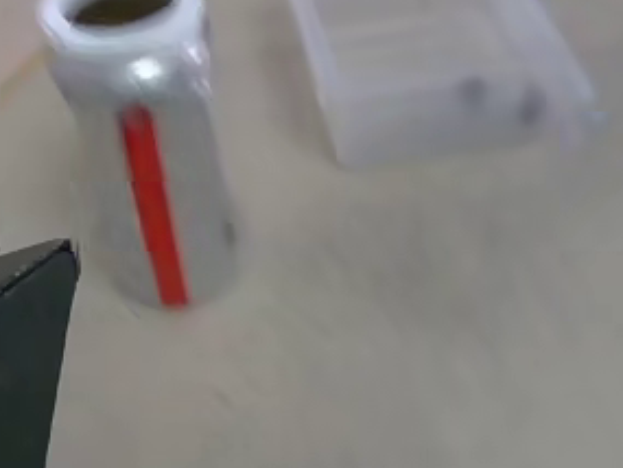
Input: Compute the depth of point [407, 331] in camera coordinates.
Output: 27.7cm
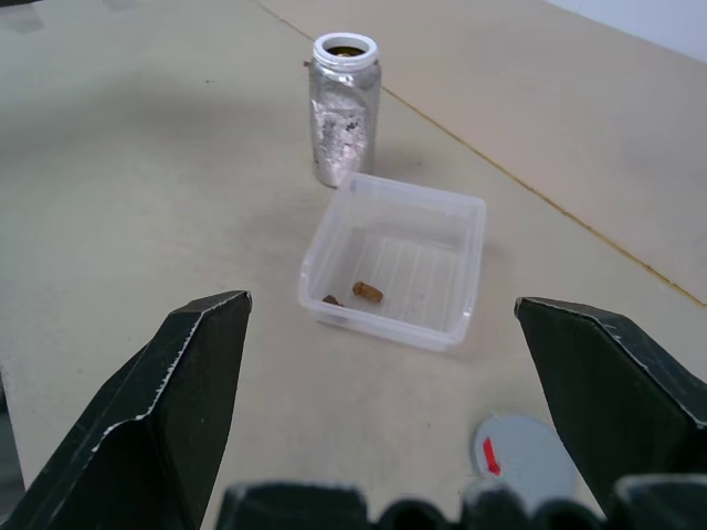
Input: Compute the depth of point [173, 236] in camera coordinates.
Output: 32.8cm
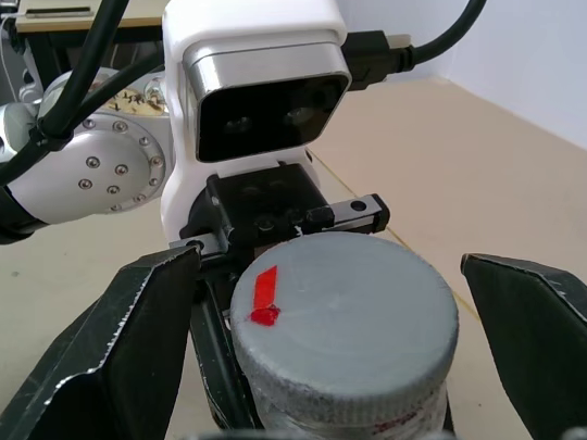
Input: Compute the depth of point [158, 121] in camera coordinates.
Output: 19.8cm
